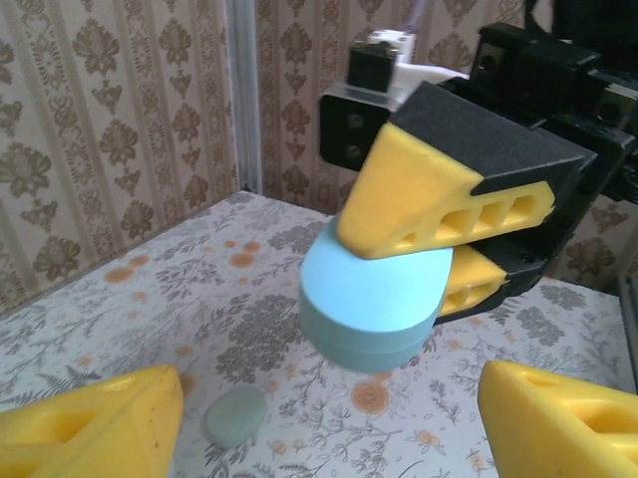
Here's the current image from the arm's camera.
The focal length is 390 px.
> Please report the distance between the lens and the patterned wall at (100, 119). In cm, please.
57
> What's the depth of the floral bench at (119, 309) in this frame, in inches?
20
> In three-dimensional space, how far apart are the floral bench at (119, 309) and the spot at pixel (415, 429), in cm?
40
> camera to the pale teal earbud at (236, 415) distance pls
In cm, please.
36
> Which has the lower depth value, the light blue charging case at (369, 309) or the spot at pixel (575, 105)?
light blue charging case at (369, 309)
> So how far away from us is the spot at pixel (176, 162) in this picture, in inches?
28
